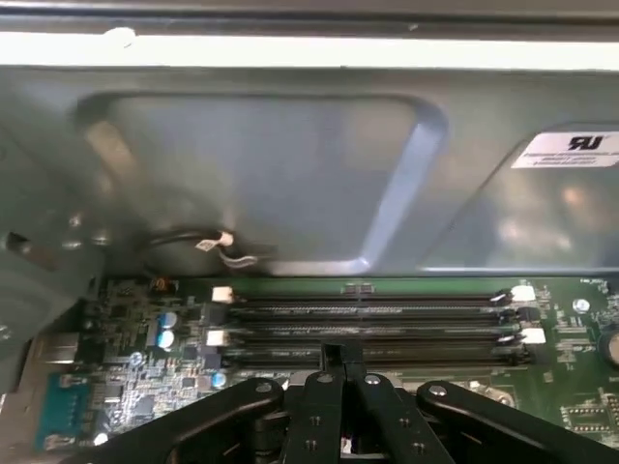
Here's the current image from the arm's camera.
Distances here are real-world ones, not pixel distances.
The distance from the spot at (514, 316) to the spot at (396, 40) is 16.1 cm.
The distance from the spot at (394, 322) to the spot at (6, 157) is 16.7 cm.
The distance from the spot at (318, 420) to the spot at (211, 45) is 8.2 cm.
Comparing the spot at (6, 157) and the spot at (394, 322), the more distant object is the spot at (394, 322).
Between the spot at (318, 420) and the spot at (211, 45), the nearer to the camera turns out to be the spot at (211, 45).
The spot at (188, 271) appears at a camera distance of 19.3 cm.
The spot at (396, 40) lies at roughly 6.4 cm from the camera.
